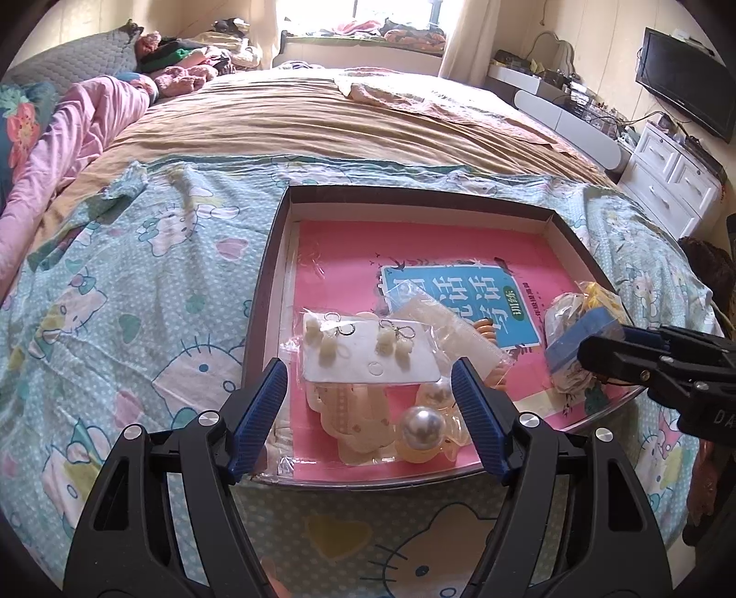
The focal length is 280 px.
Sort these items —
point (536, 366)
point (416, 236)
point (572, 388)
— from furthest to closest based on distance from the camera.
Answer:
point (416, 236), point (536, 366), point (572, 388)

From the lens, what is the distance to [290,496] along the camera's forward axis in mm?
115

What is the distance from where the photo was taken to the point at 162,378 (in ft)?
0.467

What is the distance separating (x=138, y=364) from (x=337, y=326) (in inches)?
6.05

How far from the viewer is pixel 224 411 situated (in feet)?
0.257

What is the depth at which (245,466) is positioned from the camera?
0.066m

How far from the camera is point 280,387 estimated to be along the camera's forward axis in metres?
0.106

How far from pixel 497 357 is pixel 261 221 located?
0.765ft

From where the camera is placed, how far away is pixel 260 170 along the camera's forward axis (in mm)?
328

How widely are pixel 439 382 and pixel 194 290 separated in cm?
18.4

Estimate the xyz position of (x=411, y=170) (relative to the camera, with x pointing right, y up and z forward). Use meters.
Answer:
(0.060, 0.167, 0.358)

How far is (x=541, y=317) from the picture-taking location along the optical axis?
0.691 feet

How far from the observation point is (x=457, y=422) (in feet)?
0.420

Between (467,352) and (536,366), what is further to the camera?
(536,366)

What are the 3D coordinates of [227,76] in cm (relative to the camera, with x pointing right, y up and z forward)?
(-75.1, 116.4, 104.5)

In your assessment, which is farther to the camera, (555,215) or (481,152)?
(481,152)

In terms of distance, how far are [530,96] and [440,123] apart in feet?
5.925
